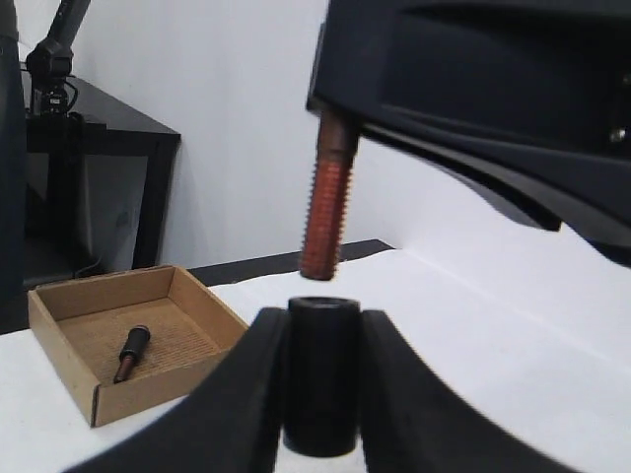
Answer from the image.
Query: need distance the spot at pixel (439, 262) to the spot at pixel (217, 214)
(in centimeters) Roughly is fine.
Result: around 68 cm
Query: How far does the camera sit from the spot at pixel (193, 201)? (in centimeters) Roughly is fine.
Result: around 141 cm
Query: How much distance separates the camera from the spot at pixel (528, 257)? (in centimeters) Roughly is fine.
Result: around 76 cm
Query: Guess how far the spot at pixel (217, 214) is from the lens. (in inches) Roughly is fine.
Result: around 52 in
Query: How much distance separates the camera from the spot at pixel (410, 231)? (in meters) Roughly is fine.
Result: around 0.90 m
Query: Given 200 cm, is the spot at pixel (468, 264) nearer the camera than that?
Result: yes
